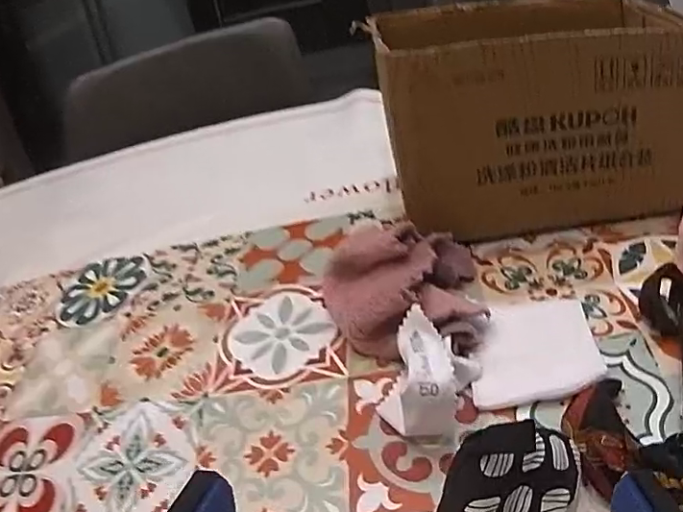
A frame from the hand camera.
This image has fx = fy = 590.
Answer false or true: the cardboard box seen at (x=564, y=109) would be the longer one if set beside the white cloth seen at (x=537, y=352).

True

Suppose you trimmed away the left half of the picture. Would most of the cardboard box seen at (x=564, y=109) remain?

Yes

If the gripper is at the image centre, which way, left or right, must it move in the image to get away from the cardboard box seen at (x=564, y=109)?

Left

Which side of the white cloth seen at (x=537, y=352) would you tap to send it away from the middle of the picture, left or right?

Left

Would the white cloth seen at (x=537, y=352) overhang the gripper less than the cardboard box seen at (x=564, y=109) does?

Yes

